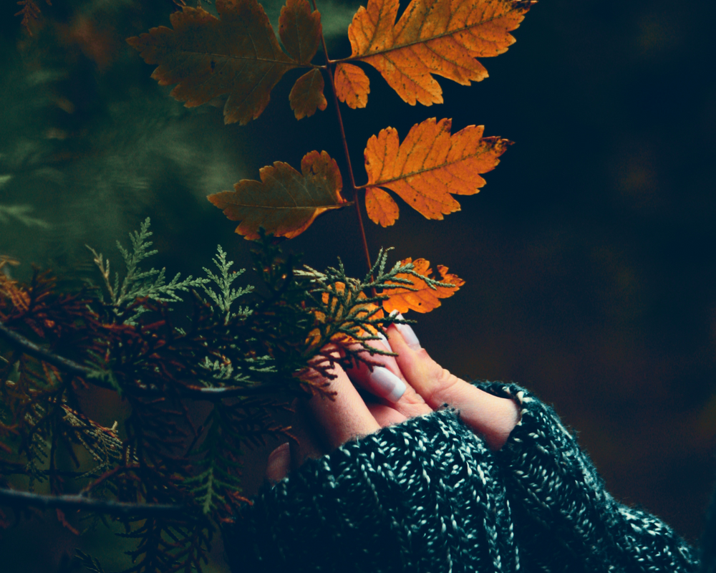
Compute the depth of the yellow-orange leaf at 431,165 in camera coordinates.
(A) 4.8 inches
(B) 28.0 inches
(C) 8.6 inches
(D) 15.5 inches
C

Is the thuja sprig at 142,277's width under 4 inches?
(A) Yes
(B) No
A

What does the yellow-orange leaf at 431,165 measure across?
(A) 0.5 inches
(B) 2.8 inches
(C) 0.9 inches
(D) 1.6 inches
D

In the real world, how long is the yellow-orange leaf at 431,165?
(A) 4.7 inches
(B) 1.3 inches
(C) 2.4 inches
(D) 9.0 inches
C

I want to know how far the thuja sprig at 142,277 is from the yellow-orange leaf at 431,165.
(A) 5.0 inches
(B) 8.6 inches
A

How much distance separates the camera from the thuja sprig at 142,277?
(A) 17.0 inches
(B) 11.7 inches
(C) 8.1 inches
C

